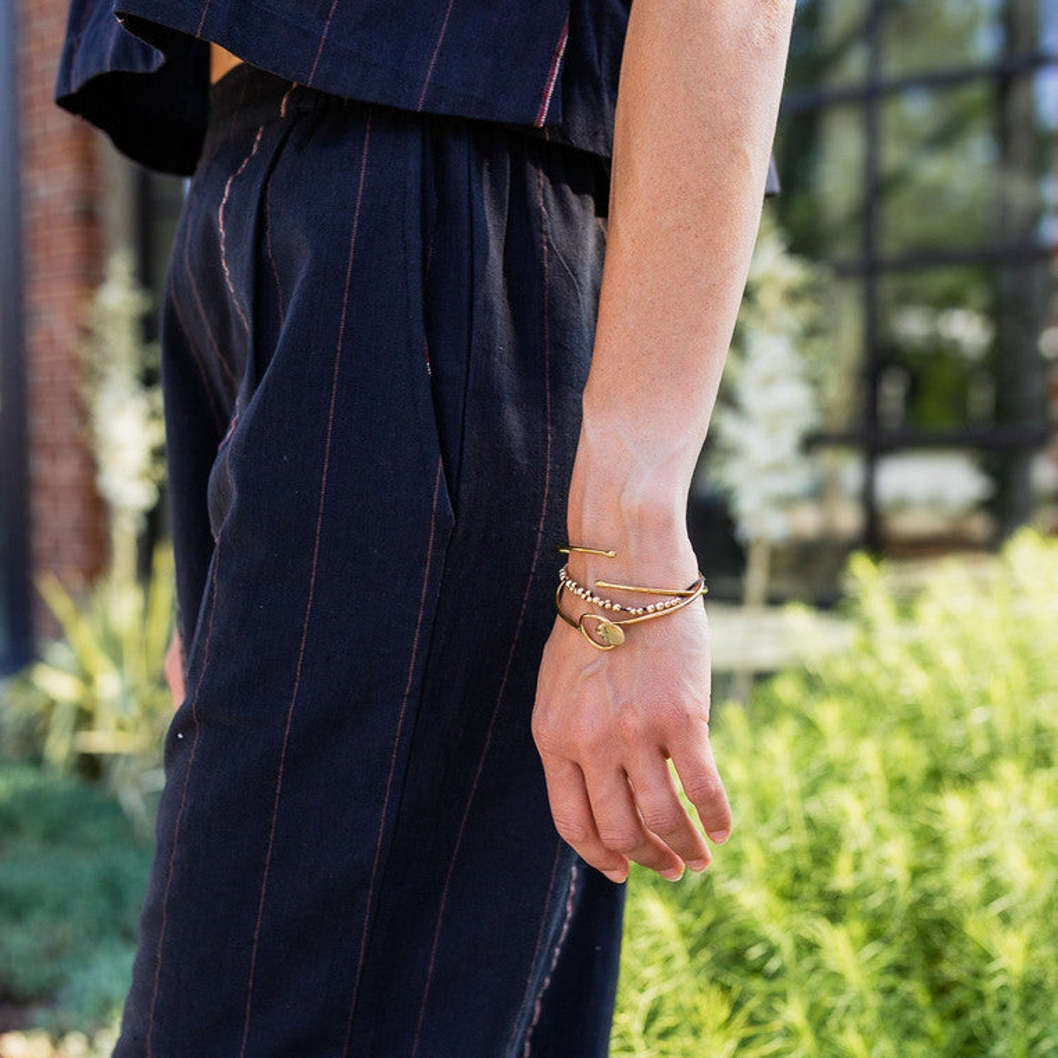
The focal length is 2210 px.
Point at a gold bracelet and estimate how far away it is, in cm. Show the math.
Position in the image: (610, 628)
Edge pixels: (568, 625), (707, 593)
Size in the image = sqrt((707 - 568)^2 + (625 - 593)^2) = 143 px
Physical size ≈ 6.2 cm
Depth = focal length * physical size / size in the image = 2210 * 6.2 / 143 = 95.8 cm
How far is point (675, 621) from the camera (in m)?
0.95
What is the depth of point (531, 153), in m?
1.04
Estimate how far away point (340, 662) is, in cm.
101.1
